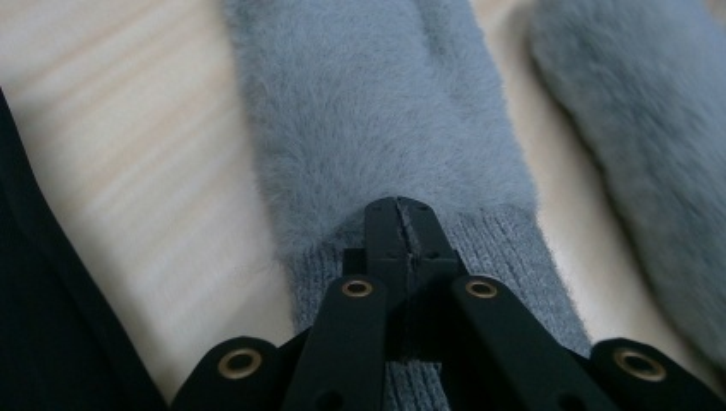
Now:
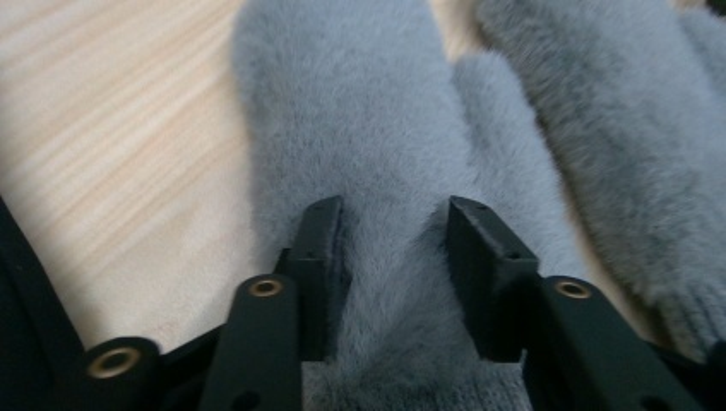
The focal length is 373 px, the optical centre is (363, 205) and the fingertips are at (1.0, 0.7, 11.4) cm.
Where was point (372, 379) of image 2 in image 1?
out of view
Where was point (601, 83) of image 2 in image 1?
[677, 142]
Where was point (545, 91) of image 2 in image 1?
[613, 143]
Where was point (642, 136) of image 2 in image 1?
[721, 200]
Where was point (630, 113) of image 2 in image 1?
[708, 176]
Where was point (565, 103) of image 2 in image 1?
[636, 158]
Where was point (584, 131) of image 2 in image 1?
[656, 188]
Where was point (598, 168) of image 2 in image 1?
[668, 225]
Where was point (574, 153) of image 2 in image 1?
[640, 205]
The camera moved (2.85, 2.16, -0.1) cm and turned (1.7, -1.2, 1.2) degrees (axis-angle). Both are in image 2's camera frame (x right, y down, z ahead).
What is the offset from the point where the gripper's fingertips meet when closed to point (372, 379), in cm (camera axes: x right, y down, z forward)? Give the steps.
Match in image 1: out of view, so can't triangulate
Estimated depth: about 9.0 cm
Right of the camera = (x - centre x) * depth / focal length = (372 - 363) * 9.0 / 373 = 0.2 cm
Down from the camera = (y - centre y) * depth / focal length = (379 - 205) * 9.0 / 373 = 4.2 cm
Offset = (right, down, depth) - fingertips = (0.2, 4.2, 9.0) - (1.0, 0.7, 11.4) = (-0.8, 3.5, -2.4) cm
Between the fingers? no
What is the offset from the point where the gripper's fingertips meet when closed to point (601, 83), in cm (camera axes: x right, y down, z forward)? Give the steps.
Match in image 1: (677, 142)
Lens distortion: small
Corrected for the turn = (677, 142) rotated by (-1.7, 1.2, -1.2) degrees = (688, 146)
Disparity in x = 688 - 601 = 87 px
Pixels from centre = 688 - 363 = 325 px
Depth = (focal length * move right - pixels from centre * move ahead) / disparity = (373 * 2.85 - 325 * (-0.1)) / 87 = (1063.05 - (-32.5)) / 87 = 1095.55 / 87 = 12.6 cm
Right of the camera: about 8.2 cm
Down from the camera: about -4.2 cm
Offset = (right, down, depth) - fingertips = (8.2, -4.2, 12.6) - (1.0, 0.7, 11.4) = (7.2, -4.9, 1.2) cm
Between the fingers? no
